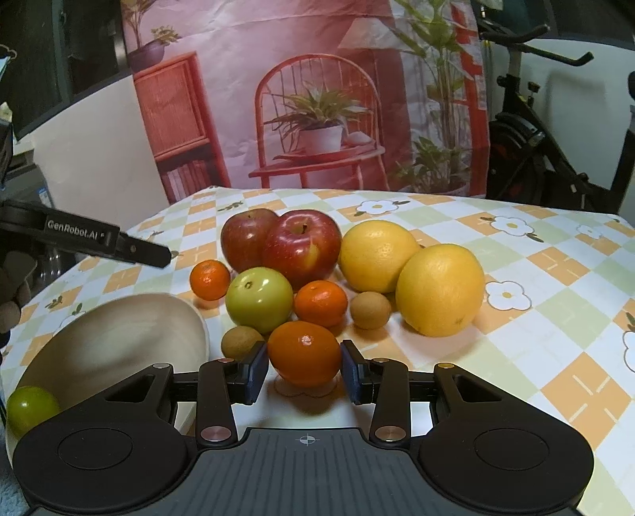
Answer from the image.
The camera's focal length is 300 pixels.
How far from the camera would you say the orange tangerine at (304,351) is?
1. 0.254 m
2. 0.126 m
2
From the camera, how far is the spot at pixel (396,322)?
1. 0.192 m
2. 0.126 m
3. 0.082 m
1
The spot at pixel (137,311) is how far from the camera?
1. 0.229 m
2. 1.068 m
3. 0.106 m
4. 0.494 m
1
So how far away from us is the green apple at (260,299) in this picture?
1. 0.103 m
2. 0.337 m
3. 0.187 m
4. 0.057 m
3
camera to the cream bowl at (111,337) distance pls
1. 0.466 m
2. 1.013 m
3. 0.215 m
3
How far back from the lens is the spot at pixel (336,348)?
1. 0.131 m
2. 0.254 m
1
